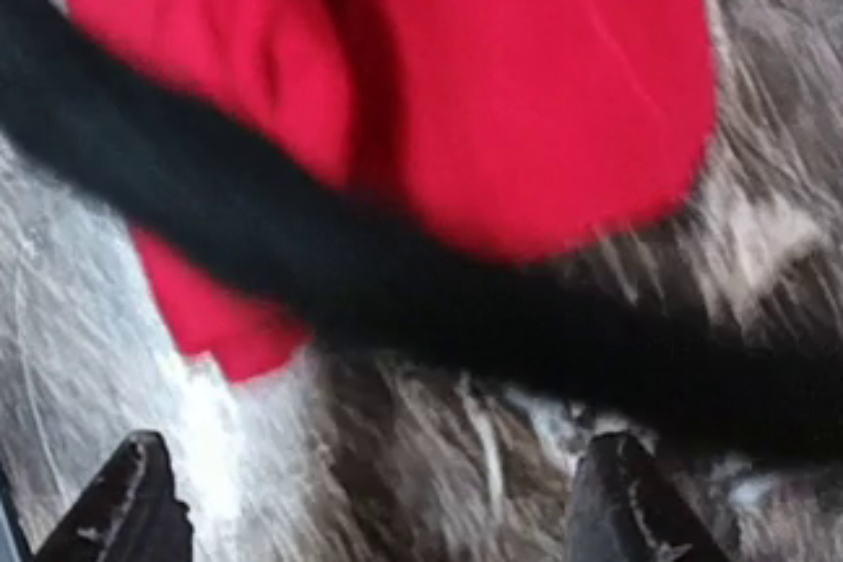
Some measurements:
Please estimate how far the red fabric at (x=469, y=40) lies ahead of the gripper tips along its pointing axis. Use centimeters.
6.3
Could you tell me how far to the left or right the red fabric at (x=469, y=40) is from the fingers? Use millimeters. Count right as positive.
12
